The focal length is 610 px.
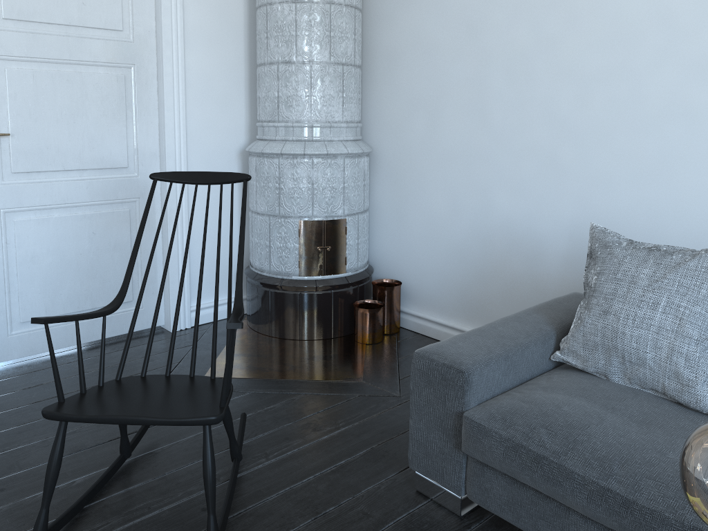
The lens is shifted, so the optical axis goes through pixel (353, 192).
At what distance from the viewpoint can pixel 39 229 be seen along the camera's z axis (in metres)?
3.01

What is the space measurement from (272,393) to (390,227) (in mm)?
1276

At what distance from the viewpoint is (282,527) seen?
5.94 feet

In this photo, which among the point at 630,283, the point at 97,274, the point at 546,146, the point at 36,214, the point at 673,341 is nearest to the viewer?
the point at 673,341

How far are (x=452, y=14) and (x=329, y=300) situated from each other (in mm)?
1653

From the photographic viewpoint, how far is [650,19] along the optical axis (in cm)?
243

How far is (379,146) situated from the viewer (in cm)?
362

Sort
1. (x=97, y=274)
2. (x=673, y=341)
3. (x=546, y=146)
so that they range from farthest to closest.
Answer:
(x=97, y=274) → (x=546, y=146) → (x=673, y=341)

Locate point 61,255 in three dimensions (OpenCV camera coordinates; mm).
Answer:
(-1486, 317, 3090)

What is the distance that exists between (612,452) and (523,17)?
1.97 metres

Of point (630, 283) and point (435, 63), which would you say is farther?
point (435, 63)

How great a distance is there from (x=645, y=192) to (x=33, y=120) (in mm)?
2804

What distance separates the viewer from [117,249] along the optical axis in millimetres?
3281

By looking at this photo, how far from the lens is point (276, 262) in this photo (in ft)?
11.0

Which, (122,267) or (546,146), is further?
(122,267)

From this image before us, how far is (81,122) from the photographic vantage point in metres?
3.10

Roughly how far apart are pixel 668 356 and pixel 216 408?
4.33 ft

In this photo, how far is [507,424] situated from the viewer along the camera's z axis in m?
1.71

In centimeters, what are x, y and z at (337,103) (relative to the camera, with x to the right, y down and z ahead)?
(-9, -49, 332)

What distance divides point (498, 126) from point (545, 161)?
0.31 metres

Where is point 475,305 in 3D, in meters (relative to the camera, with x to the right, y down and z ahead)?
(0.63, 0.59, 3.18)

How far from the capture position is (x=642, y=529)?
1.39 metres

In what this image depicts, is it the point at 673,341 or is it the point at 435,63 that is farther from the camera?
the point at 435,63
